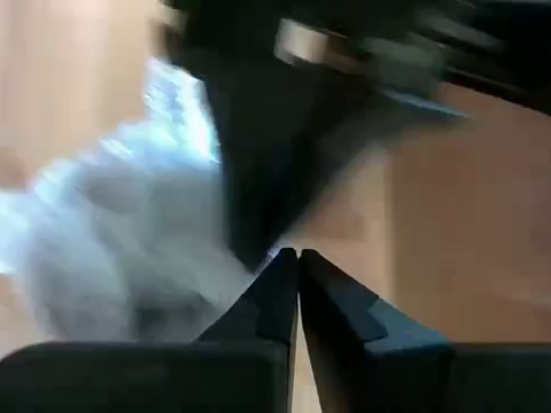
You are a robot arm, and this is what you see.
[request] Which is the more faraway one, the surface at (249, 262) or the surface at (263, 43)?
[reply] The surface at (249, 262)
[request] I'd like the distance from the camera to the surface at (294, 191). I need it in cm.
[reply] 10.7 centimetres
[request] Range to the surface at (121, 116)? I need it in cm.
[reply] 20.7 centimetres
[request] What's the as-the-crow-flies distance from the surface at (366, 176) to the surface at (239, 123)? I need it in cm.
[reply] 16.9 centimetres
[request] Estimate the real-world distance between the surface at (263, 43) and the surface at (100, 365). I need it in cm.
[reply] 6.9 centimetres
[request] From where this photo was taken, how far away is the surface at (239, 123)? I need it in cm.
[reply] 9.3 centimetres
